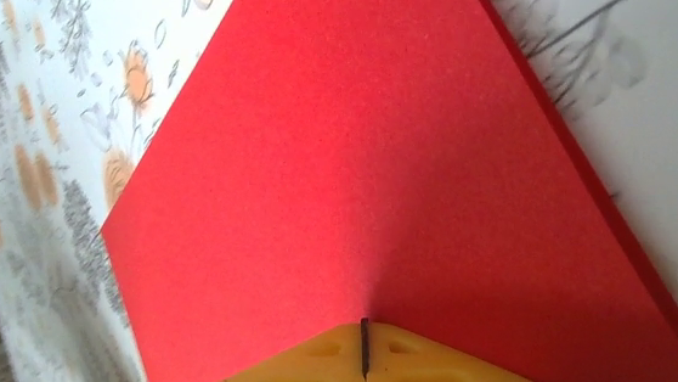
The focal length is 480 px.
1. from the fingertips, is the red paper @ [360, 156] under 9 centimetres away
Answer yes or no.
Yes.
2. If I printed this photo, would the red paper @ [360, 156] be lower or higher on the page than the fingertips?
Higher.
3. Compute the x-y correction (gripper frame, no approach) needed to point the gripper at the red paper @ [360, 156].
Left: 0.1 centimetres; up: 3.8 centimetres.
